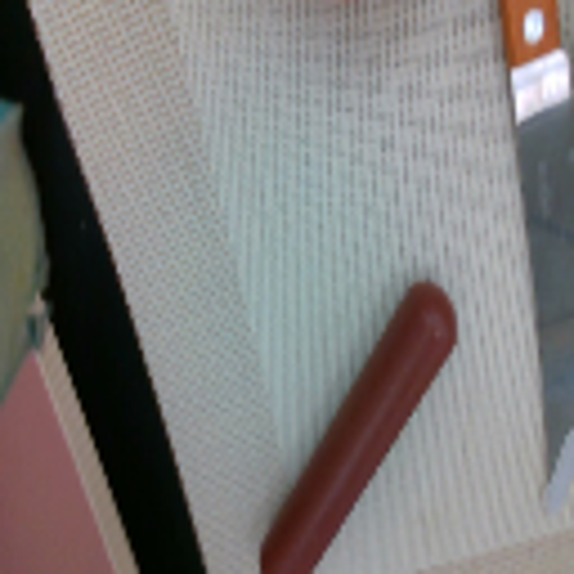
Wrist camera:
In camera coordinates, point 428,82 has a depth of 18.9 cm.
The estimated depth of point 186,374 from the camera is 21.7 cm.
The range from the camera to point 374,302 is 21.0 cm.
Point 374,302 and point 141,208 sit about 9.2 cm from each other.
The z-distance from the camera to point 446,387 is 21.5 cm.
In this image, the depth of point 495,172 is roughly 19.5 cm.
